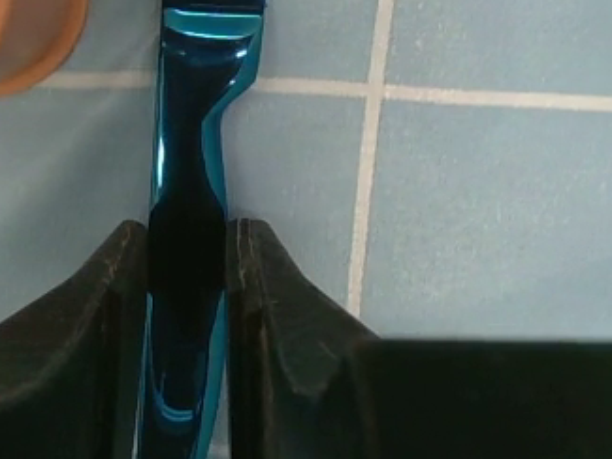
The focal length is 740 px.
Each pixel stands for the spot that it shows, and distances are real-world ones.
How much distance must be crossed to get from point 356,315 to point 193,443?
4.3 cm

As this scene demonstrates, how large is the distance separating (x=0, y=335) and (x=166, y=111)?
63 mm

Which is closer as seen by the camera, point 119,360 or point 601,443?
point 601,443

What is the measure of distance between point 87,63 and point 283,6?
0.129 ft

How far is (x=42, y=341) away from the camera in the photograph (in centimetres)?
8.3

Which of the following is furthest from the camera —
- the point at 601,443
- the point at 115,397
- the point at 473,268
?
the point at 473,268

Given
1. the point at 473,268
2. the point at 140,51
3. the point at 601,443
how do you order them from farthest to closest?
the point at 473,268, the point at 140,51, the point at 601,443

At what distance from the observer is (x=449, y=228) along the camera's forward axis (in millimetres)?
158

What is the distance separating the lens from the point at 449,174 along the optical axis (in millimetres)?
154

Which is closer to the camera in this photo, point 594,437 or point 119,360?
point 594,437

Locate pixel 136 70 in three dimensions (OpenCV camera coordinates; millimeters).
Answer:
(-33, -31, 139)

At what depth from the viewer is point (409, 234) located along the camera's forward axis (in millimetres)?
157

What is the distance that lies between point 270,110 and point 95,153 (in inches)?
1.41

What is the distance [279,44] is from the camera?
14.1 centimetres

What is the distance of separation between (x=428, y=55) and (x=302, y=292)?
64 mm

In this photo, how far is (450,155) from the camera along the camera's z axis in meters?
0.152

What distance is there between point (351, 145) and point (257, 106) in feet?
0.068

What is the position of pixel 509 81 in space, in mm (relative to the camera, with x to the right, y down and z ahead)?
(40, -29, 149)

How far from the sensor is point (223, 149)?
0.146 m

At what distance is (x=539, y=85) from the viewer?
0.150 metres

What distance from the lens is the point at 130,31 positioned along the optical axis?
136mm

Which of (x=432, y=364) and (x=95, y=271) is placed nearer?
(x=432, y=364)

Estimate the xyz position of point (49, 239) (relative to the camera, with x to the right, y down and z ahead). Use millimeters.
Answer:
(-53, 2, 149)
